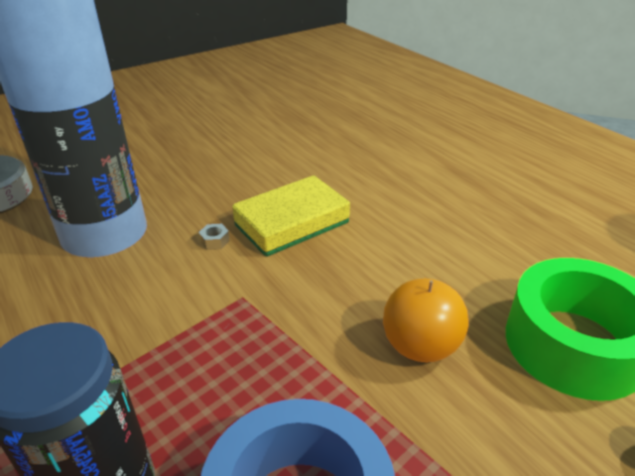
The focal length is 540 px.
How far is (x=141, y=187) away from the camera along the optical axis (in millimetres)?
645

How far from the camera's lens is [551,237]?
56.6 cm

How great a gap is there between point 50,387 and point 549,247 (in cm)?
47.0

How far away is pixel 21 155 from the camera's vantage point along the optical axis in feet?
2.326

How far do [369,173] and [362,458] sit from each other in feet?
1.353

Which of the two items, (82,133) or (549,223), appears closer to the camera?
(82,133)

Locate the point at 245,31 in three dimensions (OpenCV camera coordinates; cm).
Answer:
(-13.9, -40.0, 105.3)

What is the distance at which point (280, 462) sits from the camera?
359 millimetres

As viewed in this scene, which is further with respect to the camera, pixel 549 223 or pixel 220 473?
pixel 549 223

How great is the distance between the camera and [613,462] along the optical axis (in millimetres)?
367

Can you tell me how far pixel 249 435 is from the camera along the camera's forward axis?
1.078ft

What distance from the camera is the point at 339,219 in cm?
57.5

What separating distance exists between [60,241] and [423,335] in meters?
0.377

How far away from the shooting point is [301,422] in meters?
0.336

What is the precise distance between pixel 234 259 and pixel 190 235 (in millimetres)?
64

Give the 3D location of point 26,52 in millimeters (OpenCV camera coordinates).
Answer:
(-224, -143, 418)

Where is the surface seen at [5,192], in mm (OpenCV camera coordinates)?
(-340, -49, 593)

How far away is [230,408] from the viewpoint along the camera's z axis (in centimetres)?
40.1

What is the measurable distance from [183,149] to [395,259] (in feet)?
1.125

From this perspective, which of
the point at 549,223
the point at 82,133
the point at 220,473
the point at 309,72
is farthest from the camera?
the point at 309,72

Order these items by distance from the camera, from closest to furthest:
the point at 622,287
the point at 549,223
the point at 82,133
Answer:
the point at 622,287 < the point at 82,133 < the point at 549,223

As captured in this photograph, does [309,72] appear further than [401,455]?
Yes

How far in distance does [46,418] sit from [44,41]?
0.978 feet
